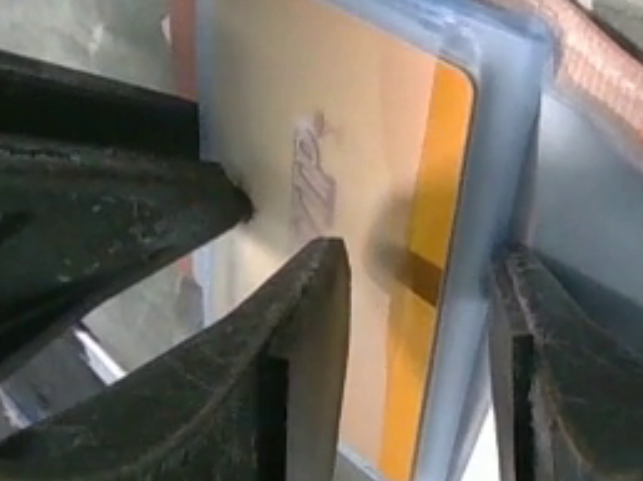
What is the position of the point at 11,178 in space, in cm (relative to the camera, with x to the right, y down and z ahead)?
(-4.5, -0.9, 15.0)

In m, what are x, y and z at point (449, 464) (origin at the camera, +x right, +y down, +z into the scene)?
(0.023, 0.039, 0.176)

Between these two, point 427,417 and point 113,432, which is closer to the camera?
point 113,432

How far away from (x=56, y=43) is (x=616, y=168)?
6.21 inches

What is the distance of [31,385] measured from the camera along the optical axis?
33.7cm

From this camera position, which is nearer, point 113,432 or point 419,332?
point 113,432

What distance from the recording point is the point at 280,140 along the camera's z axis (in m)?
0.167

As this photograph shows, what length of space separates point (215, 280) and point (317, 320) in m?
0.088

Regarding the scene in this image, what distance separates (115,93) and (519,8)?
7.7 centimetres

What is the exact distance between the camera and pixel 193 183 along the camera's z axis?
6.69 inches

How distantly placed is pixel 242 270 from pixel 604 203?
84 mm

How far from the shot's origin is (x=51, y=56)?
0.245 m

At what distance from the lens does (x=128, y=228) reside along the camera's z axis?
167 millimetres

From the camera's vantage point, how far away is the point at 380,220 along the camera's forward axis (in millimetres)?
155

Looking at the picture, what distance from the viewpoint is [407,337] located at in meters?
0.161

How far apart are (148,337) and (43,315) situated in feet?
0.316

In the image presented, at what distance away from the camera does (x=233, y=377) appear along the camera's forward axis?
9.7cm

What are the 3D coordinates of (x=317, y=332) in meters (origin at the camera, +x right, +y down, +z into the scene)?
(0.000, 0.011, 0.122)

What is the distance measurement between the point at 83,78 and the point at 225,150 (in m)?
0.027

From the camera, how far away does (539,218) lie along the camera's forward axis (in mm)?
139
